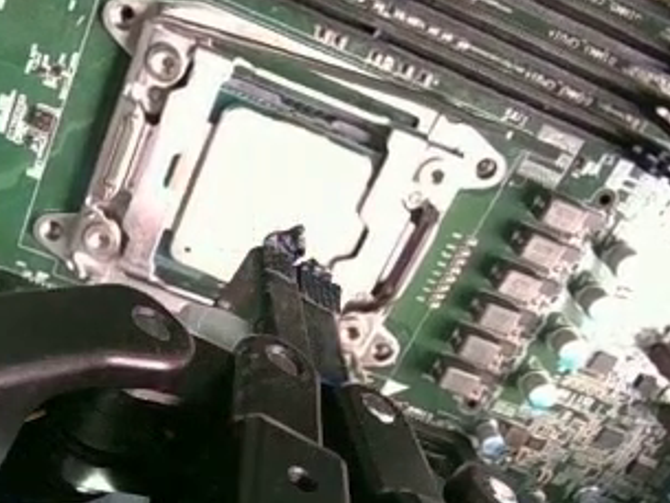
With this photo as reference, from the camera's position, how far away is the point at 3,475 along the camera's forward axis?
98 millimetres

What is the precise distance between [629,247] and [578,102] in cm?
4.1

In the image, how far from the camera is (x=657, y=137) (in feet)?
0.72

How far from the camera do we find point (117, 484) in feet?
0.34

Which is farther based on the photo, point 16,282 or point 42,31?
point 16,282

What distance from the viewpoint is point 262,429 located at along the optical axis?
0.10 metres

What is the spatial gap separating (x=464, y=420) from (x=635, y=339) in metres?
0.05

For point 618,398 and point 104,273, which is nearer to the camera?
point 104,273

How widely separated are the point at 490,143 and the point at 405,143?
24 millimetres

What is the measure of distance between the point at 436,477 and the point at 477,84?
0.12 m

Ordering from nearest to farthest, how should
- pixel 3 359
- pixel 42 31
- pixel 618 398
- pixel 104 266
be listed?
pixel 3 359
pixel 42 31
pixel 104 266
pixel 618 398

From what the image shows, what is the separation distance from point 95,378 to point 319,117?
0.12m

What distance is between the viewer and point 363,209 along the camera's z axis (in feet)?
0.71

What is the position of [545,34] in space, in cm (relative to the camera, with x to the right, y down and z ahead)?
(4.7, -4.9, 21.2)

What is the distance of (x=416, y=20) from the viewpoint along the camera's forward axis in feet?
0.68

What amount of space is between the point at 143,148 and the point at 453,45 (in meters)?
0.07

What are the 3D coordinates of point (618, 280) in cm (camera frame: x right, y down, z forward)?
(7.3, 0.8, 24.0)

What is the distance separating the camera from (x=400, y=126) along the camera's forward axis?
0.694 feet

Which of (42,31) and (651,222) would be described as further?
(651,222)

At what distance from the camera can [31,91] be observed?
0.668ft

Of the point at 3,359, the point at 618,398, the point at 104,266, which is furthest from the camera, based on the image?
the point at 618,398

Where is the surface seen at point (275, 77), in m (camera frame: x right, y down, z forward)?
(-0.014, -0.039, 0.204)

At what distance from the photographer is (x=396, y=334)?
0.790 feet
